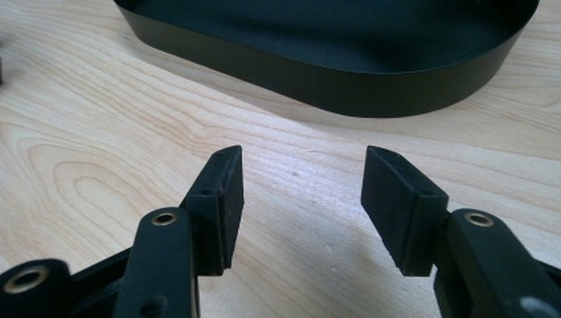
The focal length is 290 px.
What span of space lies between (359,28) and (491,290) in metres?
0.180

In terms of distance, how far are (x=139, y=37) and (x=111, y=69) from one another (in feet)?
0.110

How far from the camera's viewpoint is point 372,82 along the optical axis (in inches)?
5.10

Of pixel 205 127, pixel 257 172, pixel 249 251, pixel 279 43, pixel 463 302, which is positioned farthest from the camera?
pixel 279 43

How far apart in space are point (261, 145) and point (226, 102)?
0.041 metres

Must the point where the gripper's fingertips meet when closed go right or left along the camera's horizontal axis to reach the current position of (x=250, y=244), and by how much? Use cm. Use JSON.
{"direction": "left", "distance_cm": 2.1}

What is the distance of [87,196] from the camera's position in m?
0.151

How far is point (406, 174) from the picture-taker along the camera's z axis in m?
0.081

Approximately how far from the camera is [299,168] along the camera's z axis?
0.462ft

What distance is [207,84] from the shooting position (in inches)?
7.35

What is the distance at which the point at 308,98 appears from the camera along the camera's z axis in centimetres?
15.8

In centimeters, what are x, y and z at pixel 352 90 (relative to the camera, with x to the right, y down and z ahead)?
(3.5, -3.2, 13.7)

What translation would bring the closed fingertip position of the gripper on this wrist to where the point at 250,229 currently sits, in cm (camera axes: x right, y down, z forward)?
(-2.2, 2.5, 1.6)

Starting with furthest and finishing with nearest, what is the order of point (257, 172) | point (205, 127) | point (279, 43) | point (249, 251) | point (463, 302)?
1. point (279, 43)
2. point (205, 127)
3. point (257, 172)
4. point (249, 251)
5. point (463, 302)

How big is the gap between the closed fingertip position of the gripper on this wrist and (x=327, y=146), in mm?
39

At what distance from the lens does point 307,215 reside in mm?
128

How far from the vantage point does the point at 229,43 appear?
0.158m

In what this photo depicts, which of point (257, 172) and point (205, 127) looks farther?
point (205, 127)

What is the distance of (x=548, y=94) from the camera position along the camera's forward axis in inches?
5.59

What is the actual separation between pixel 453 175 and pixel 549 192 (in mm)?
35

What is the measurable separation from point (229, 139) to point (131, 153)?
0.058 meters

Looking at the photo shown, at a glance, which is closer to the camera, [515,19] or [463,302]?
[463,302]

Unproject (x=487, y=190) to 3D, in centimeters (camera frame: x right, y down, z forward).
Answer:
(8.8, 1.3, 12.1)

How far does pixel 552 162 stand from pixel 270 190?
0.123 meters

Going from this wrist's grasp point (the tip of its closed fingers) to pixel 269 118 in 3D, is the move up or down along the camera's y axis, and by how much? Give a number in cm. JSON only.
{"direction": "up", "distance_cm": 2.9}

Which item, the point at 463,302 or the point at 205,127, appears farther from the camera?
the point at 205,127

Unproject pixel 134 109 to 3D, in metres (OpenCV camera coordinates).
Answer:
(-0.094, -0.032, 0.184)
